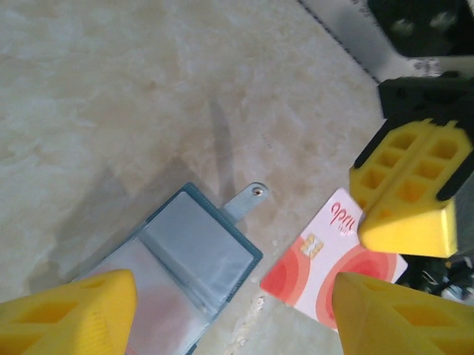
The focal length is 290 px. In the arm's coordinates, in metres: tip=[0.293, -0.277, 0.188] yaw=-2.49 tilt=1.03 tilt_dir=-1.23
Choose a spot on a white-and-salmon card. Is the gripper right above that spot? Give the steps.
White-and-salmon card: pixel (328, 249)
Spot straight below the gripper: (134, 315)
Error right in the image ~ 0.050 m
Error up in the image ~ 0.020 m
Image right, in the arm's axes = (cos(yaw), sin(yaw)) = (cos(-2.49), sin(-2.49)) = (-0.795, -0.606)
Image up, in the arm's axes = (-sin(yaw), cos(yaw)) = (0.606, -0.795)
Move = error right * image right + error up * image up = 0.050 * (-0.795, -0.606) + 0.020 * (0.606, -0.795) = (-0.028, -0.046) m
Goal = tip + move = (0.293, -0.277) + (-0.028, -0.046) = (0.265, -0.323) m
Length of the move = sqrt((-0.028)**2 + (-0.046)**2) = 0.054 m
Lined up (within 0.02 m)? 0.054 >= 0.02, so no
